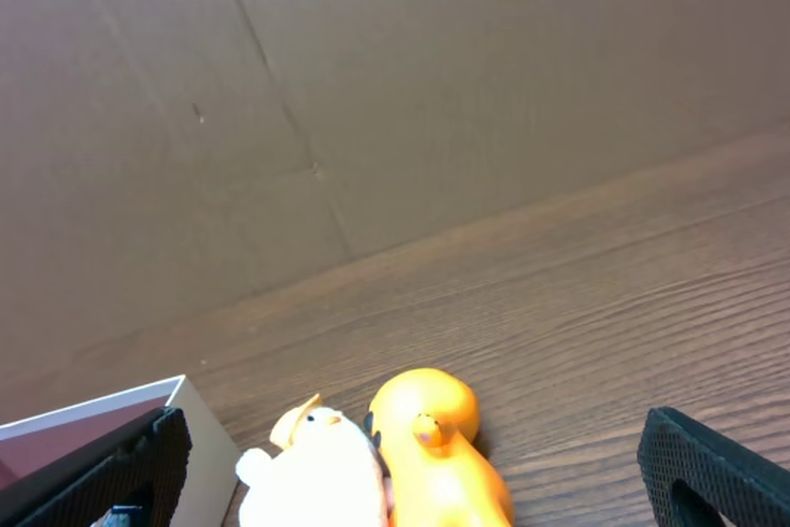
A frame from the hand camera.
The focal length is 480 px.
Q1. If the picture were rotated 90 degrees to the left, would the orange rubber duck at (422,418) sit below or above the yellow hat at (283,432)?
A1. above

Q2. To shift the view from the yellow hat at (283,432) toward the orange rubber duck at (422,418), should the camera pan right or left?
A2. right

